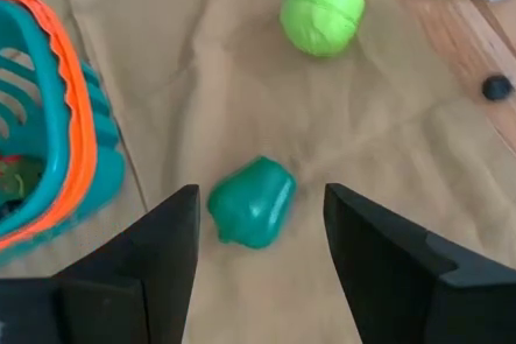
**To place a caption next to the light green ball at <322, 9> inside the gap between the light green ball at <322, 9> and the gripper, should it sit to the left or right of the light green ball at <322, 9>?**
left

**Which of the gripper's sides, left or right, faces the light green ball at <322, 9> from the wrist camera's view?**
right

